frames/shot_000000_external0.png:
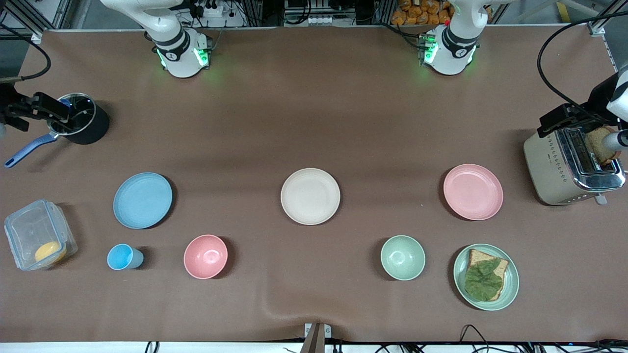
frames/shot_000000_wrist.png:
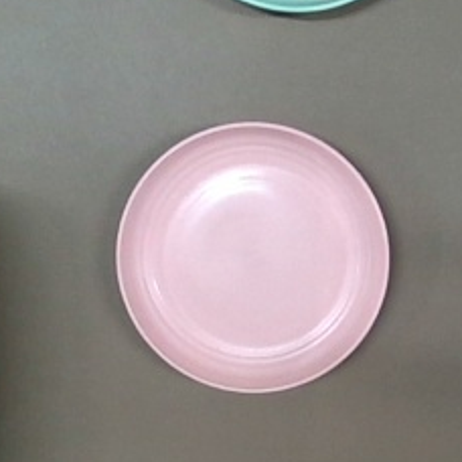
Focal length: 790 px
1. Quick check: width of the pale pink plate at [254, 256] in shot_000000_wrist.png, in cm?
From the image, the width of the pale pink plate at [254, 256] in shot_000000_wrist.png is estimated at 20.1 cm.
